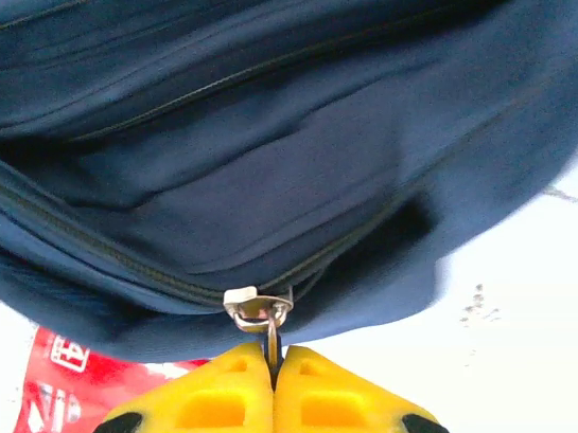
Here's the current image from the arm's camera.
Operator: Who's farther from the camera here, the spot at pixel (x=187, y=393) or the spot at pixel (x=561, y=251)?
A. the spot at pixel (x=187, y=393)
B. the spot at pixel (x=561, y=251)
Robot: B.
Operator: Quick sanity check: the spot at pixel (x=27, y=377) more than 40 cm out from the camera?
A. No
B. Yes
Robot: A.
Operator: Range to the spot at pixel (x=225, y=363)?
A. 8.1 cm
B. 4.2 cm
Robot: A.
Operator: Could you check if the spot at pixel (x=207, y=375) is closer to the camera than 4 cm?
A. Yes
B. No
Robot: B.
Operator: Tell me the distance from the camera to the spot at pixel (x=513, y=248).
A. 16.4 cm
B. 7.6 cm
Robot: A.
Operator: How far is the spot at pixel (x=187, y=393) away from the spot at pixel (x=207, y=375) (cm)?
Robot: 0.6 cm
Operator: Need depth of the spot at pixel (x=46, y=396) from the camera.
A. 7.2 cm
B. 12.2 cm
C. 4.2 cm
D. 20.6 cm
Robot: D.
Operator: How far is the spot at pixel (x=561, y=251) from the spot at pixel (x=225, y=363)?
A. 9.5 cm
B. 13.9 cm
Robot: B.
